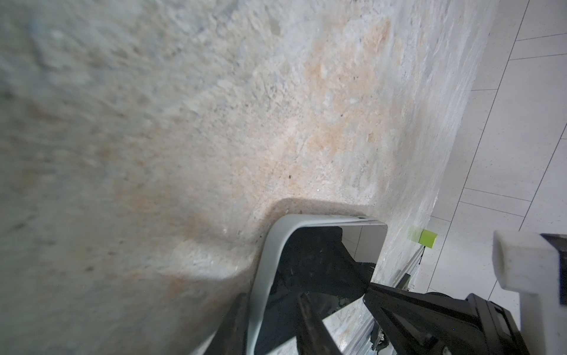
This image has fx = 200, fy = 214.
Give the depth of the spot at pixel (324, 146) relative to the camera. Use inches. Reply in plain English.
About 4.5 in.
Camera-wise, the spot at pixel (463, 317) or the spot at pixel (368, 71), which is closer? Reply in plain English.
Should be the spot at pixel (368, 71).
How much distance separates the camera from the spot at pixel (163, 183), in inches? Reply in plain English.
Its depth is about 2.4 in.
Check: the spot at pixel (200, 329) nearer than 6 in to camera?
yes
distance the spot at pixel (463, 317) and the spot at pixel (203, 273)
Use inches. Reply in plain English.
8.2 in or so.
Depth of the spot at pixel (203, 273) from the viewer, in inches? Reply in plain English.
Looks like 3.1 in.
